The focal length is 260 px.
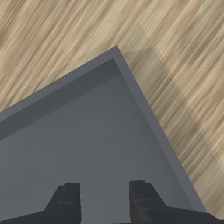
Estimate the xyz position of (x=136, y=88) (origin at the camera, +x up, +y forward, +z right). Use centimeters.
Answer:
(1.7, 18.8, 1.7)

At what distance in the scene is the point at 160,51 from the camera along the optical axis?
0.685ft

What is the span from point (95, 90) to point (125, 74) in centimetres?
3.5

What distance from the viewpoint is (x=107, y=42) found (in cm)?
21.6

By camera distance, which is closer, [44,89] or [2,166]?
[44,89]

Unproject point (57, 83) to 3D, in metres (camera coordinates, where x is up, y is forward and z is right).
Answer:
(0.022, 0.197, -0.041)

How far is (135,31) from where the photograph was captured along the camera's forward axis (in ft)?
0.697

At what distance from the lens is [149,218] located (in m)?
0.098

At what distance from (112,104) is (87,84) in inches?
1.04

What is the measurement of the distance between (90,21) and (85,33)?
0.034 feet

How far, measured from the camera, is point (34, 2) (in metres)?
0.228

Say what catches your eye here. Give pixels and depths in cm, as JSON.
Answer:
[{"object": "tray", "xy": [71, 147], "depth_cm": 21.4}]

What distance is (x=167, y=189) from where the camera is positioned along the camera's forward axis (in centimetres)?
20.1

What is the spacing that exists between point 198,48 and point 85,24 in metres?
0.094

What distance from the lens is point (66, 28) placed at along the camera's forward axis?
22.2 centimetres

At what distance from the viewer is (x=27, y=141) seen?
221mm
